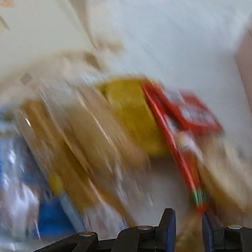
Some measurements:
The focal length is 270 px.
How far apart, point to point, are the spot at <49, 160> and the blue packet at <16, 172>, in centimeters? 3.8 centimeters
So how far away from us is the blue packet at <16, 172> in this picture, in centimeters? 20.3 centimeters
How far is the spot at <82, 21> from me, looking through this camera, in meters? 0.337 meters
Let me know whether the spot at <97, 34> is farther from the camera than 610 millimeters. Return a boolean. false
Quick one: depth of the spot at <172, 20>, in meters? 0.402 meters
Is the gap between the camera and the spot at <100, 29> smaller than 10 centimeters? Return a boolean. false
